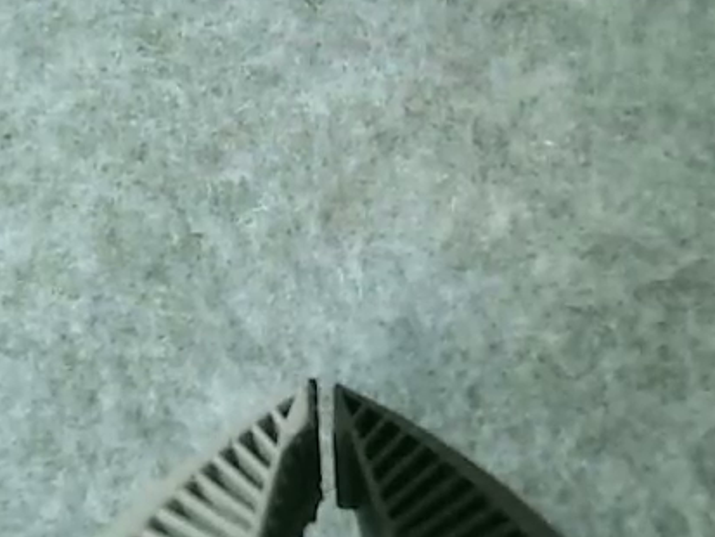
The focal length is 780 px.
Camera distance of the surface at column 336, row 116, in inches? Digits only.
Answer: 6.5
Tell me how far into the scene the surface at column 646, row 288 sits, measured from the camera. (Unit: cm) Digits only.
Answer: 14.8
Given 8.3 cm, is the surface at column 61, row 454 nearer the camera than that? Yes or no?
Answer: no
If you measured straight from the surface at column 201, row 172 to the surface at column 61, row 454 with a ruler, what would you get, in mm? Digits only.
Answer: 63
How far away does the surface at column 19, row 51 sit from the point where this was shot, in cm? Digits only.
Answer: 18.2
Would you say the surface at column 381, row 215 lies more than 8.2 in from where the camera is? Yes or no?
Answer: no
